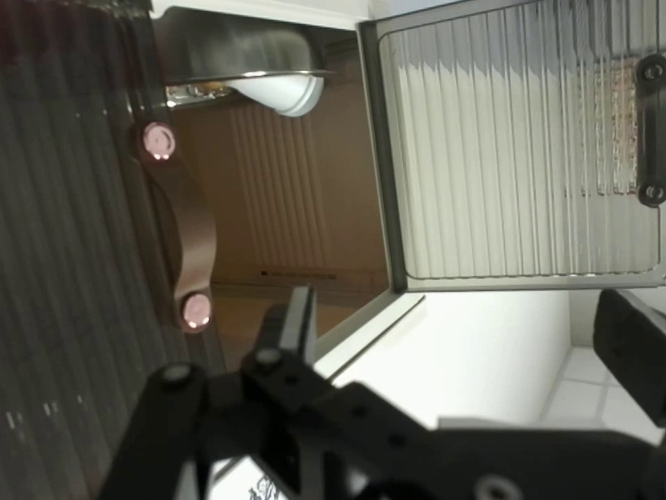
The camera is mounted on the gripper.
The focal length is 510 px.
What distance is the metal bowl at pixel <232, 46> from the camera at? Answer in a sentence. Measured from the camera, the metal bowl at pixel <232, 46> is 0.290 metres away.
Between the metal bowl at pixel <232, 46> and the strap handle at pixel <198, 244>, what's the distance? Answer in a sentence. The real-world distance between the metal bowl at pixel <232, 46> and the strap handle at pixel <198, 244> is approximately 0.128 metres.
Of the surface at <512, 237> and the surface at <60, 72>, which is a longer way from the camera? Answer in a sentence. Given the surface at <512, 237> and the surface at <60, 72>, the farther one from the lens is the surface at <512, 237>.
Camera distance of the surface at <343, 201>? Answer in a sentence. Relative to the camera, the surface at <343, 201> sits at a depth of 0.453 metres.
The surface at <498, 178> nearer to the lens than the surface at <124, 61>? No.
